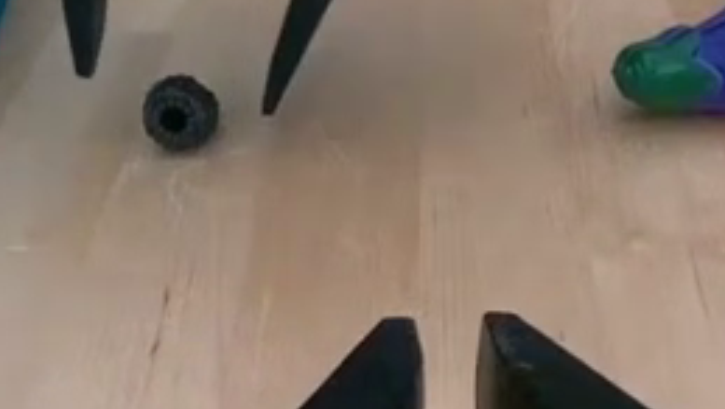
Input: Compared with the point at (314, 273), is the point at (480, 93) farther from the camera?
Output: Yes
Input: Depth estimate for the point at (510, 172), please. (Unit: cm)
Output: 27.3 cm.
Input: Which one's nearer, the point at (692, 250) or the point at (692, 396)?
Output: The point at (692, 396), it seems.
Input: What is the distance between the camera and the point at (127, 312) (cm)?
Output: Maybe 23.5 cm.
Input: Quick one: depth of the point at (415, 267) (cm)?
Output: Depth: 24.4 cm.
